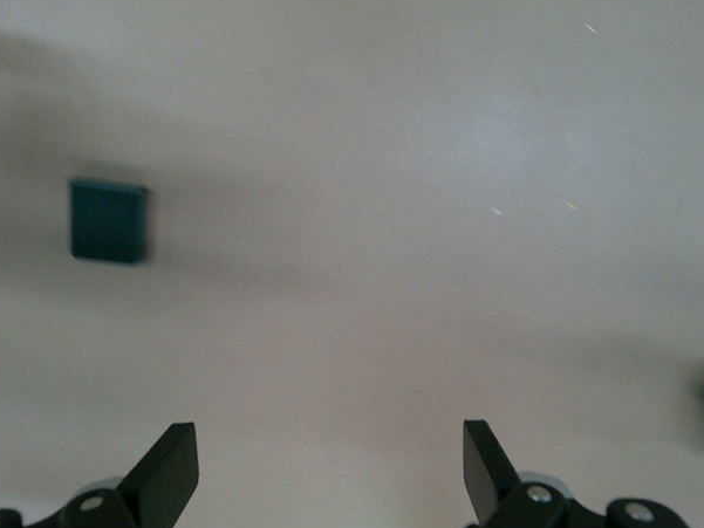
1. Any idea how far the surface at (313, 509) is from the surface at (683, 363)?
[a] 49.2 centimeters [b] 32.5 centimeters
a
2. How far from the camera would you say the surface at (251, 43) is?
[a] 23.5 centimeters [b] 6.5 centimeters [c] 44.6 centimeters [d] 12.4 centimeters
c
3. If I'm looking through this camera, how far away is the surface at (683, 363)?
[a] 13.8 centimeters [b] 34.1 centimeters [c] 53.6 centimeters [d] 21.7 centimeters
c
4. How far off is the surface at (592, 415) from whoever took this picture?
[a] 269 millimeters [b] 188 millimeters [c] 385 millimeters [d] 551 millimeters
d
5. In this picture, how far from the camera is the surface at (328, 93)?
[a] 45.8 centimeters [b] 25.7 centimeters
a
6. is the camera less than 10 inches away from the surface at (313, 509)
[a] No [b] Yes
a
